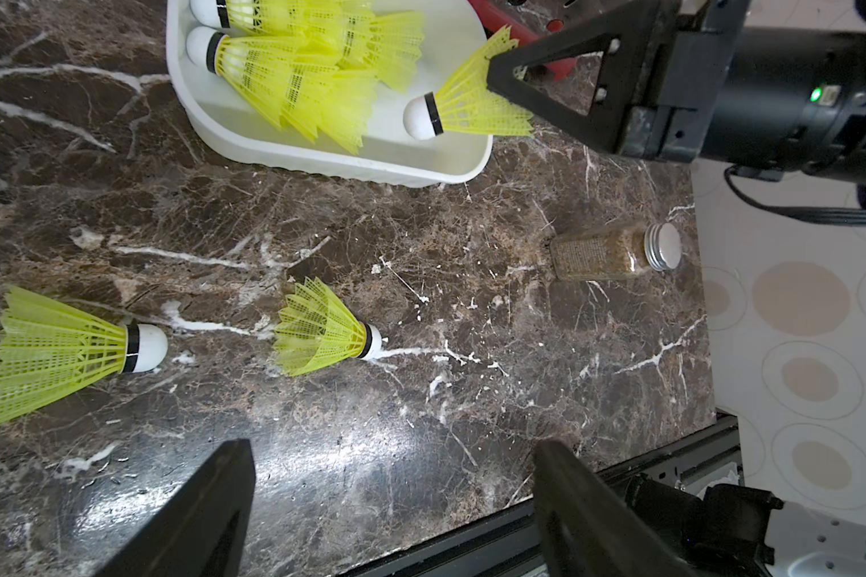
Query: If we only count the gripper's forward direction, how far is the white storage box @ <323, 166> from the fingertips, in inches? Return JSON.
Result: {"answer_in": 7.9}
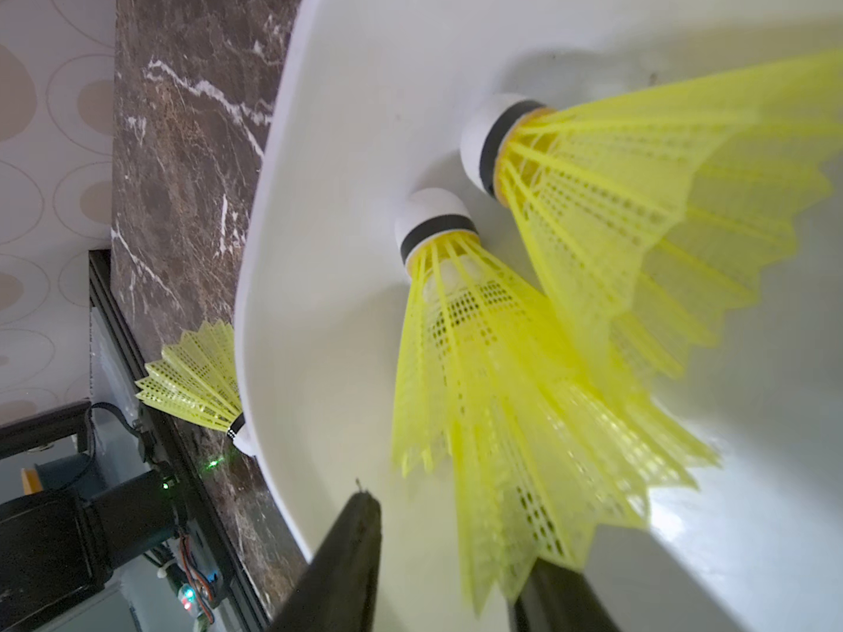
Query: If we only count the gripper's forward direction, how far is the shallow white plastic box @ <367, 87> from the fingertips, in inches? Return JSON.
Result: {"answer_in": 1.9}
